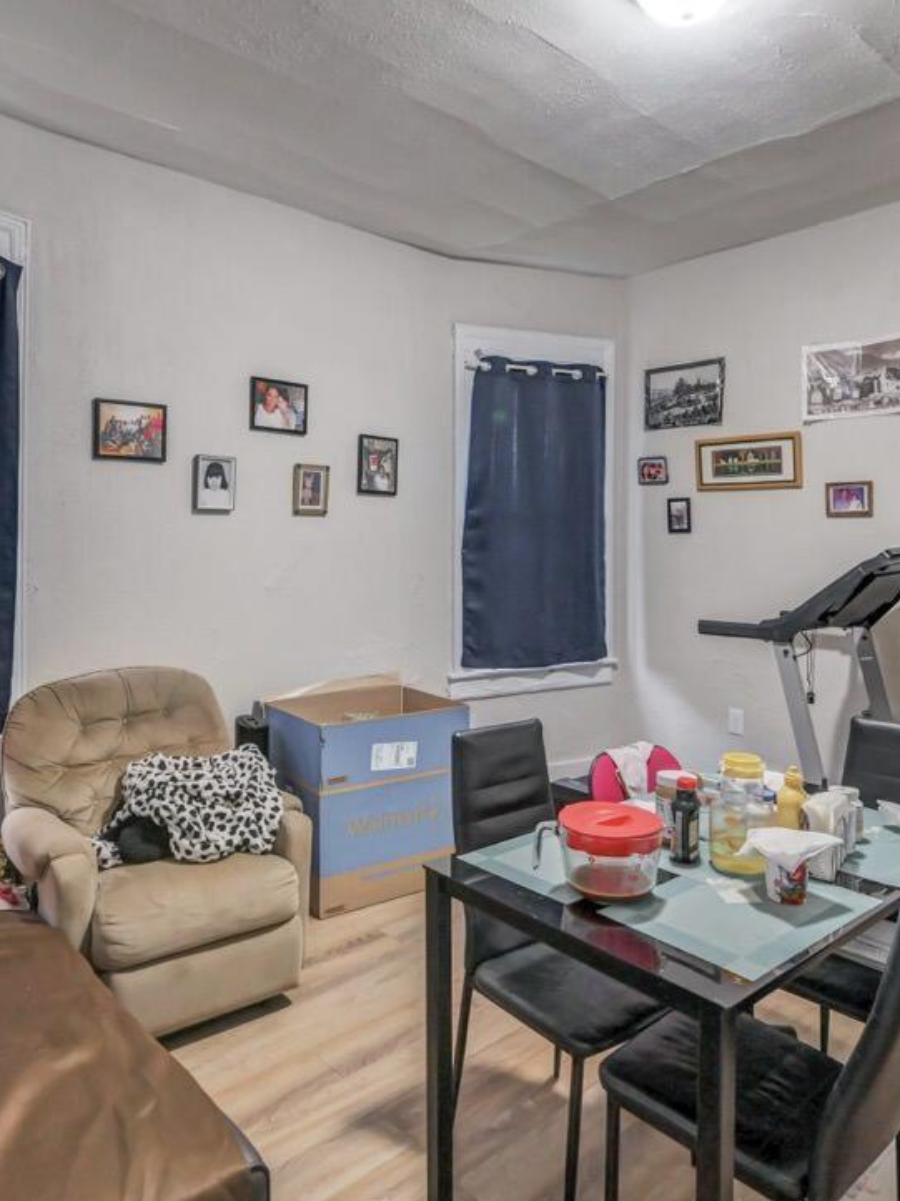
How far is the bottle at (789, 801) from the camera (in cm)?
180.0
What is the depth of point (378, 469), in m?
3.890
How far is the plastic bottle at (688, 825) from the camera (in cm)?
169.5
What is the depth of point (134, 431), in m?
3.098
